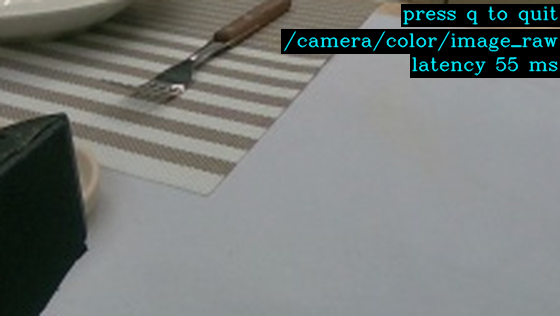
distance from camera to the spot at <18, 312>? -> That's 2.8 inches.
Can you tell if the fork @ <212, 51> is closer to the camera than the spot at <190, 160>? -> no
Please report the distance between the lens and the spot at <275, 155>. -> 10.1 inches from the camera.
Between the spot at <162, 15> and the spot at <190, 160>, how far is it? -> ~8.0 inches
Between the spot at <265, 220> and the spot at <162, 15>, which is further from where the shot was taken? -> I think the spot at <162, 15>.
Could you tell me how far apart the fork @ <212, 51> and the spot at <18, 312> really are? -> Close to 11.7 inches.
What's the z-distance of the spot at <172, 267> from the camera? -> Its depth is about 7.8 inches.
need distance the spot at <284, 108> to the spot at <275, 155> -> approx 1.8 inches
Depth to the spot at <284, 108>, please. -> The spot at <284, 108> sits about 11.6 inches away.
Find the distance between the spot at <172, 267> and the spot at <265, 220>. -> About 1.6 inches, straight-line.
